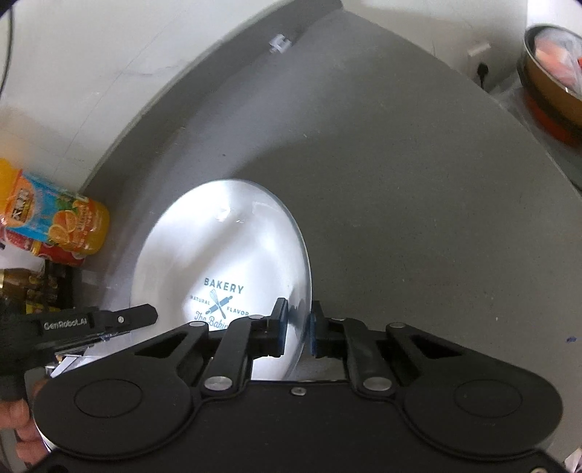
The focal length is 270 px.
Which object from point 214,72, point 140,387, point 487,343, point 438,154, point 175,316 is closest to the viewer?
point 140,387

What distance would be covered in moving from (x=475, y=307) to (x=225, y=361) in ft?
0.462

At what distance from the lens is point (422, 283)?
0.148m

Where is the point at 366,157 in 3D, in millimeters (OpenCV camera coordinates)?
(48, -58, 183)

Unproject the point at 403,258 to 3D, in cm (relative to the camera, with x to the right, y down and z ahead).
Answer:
(6.4, 1.2, 15.7)

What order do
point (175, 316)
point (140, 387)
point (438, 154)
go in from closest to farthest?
point (140, 387) < point (438, 154) < point (175, 316)

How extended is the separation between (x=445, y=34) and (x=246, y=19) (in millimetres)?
364

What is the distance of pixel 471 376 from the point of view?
0.167ft

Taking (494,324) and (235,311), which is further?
(235,311)

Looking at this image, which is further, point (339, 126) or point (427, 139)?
point (339, 126)

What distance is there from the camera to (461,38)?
34.4cm

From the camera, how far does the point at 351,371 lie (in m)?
0.062

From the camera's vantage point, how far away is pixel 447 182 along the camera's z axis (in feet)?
0.511

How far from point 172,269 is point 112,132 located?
22.9 cm

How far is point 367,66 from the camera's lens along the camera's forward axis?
0.204m

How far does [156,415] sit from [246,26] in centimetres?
33.4

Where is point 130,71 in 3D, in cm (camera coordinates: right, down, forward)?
(-19.3, -19.1, 21.7)

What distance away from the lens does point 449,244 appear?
147 mm

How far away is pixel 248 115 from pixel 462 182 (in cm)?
20.1

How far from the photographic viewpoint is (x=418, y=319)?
5.67 inches

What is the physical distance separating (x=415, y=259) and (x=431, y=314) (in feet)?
0.115

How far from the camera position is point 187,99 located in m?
0.274

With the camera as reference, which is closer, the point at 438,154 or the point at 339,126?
the point at 438,154
